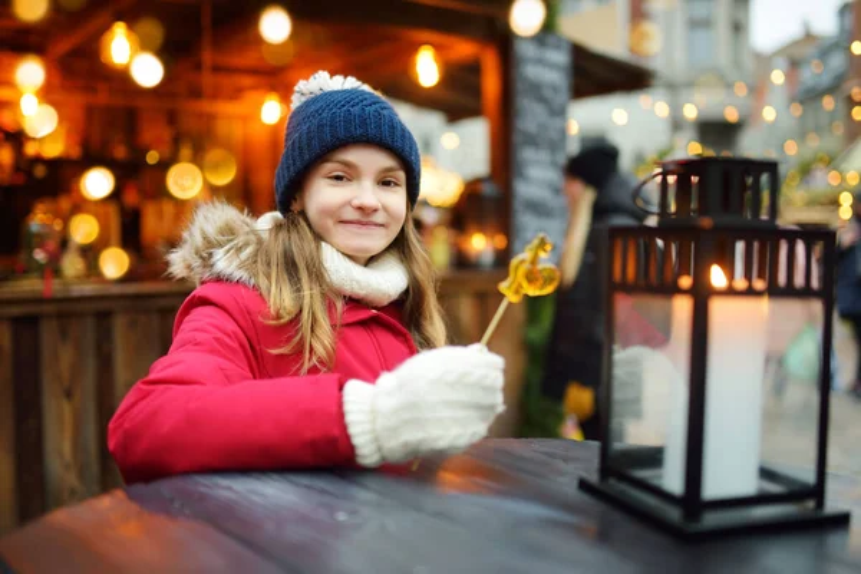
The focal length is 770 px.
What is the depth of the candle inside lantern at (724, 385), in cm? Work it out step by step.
Edges: (720, 295), (708, 499)
True size ≈ 23.8 cm
Size in the image = √((720 − 708)² + (499 − 295)²) = 204 px
Distance from the camera = focal length × true size ÷ size in the image = 770 × 23.8 ÷ 204 = 89.8 cm
